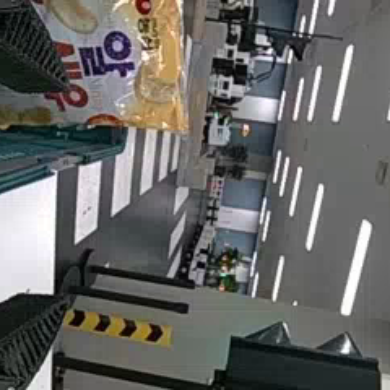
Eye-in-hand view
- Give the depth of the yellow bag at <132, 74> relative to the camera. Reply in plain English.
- In camera coordinates, the yellow bag at <132, 74> has a depth of 0.37 meters.
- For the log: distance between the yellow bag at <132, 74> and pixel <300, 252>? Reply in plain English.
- The segment joining the yellow bag at <132, 74> and pixel <300, 252> has a length of 7.28 meters.
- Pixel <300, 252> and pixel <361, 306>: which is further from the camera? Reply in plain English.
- Of pixel <300, 252> and pixel <361, 306>, the more remote from the camera is pixel <300, 252>.
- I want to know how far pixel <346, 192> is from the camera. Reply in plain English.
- From where the picture was taken, pixel <346, 192> is about 4.95 meters away.
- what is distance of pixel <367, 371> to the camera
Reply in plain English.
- In this image, the depth of pixel <367, 371> is roughly 1.62 meters.
